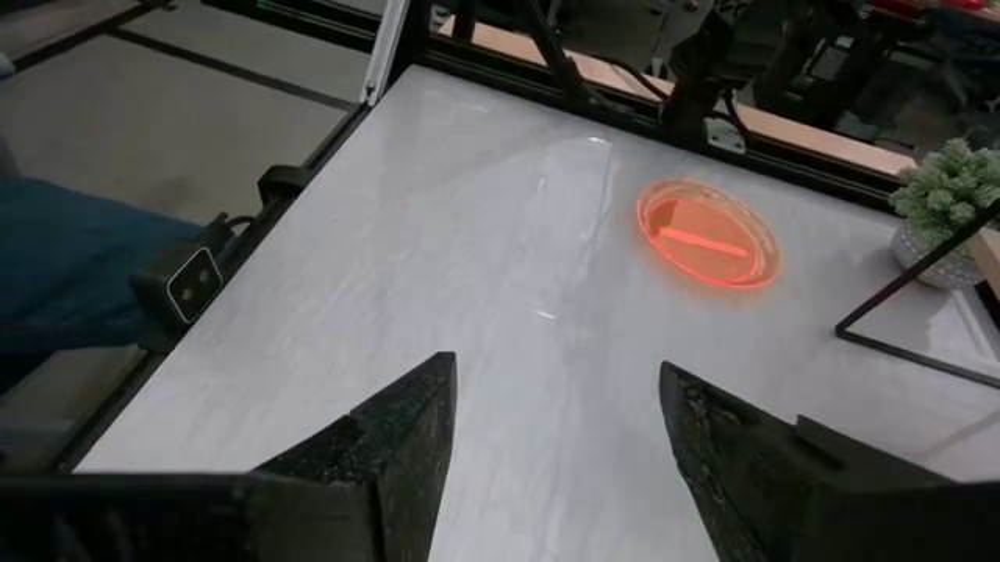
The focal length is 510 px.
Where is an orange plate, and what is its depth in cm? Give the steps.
Location: (707, 233)
Edges: (639, 200), (777, 269)
Size in pixels = √((777 − 639)² + (269 − 200)²) = 154 px
Physical size ≈ 15.2 cm
Distance from the camera = focal length × physical size ÷ size in pixels = 510 × 15.2 ÷ 154 = 50.3 cm
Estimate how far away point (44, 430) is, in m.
0.29
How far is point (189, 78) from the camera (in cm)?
171.9
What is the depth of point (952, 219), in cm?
47.6
